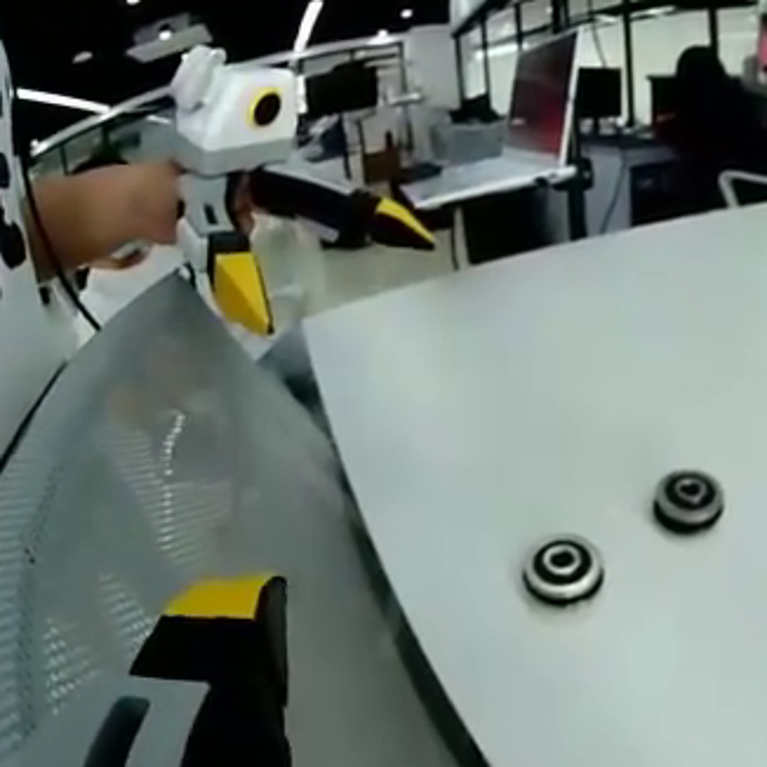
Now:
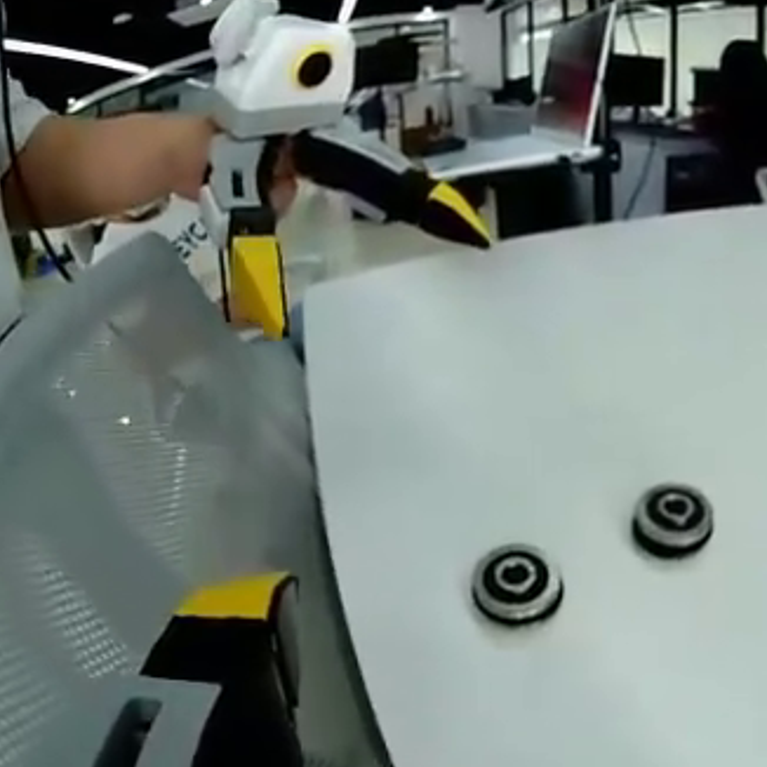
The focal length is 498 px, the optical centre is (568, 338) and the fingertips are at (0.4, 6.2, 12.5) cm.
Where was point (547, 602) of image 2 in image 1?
[591, 582]
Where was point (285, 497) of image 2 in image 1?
[325, 515]
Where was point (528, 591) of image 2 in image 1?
[574, 574]
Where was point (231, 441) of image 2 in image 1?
[272, 465]
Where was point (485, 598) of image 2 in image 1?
[536, 582]
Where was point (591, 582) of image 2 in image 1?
[623, 560]
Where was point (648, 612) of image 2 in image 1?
[675, 586]
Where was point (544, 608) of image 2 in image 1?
[588, 588]
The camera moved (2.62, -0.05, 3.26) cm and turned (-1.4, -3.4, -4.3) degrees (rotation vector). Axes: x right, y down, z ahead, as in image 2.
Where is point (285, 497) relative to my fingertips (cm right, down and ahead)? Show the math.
Same point in image 1: (325, 515)
Lens distortion: too large to triangulate
Depth ≈ 26.4 cm
Right of the camera ≈ -17.7 cm
Down from the camera ≈ 9.9 cm
From the fingertips = (right, down, depth) - fingertips = (-17.7, 9.9, 26.4) - (0.4, 6.2, 12.5) = (-18.1, 3.7, 13.9) cm
Would the fingertips close on that exact spot? no
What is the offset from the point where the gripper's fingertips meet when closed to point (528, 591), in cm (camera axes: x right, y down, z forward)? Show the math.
Same point in image 1: (574, 574)
Lens distortion: significant, but it mostly cancels in the depth
Without the rotation = (574, 574) rotated by (1.4, 3.4, 4.3) degrees = (586, 560)
Shift in x = 586 - 528 = 58 px
Pixels from centre = 586 - 568 = 18 px
Depth = (focal length · move right - pixels from centre · move ahead) / shift = (498 · 2.62 - 18 · 3.26) / 58 = (1304.76 - 58.68) / 58 = 1246.08 / 58 = 21.5 cm
Right of the camera ≈ -1.9 cm
Down from the camera ≈ 12.1 cm
From the fingertips = (right, down, depth) - fingertips = (-1.9, 12.1, 21.5) - (0.4, 6.2, 12.5) = (-2.3, 5.9, 9.0) cm
Would the fingertips close on that exact spot? no
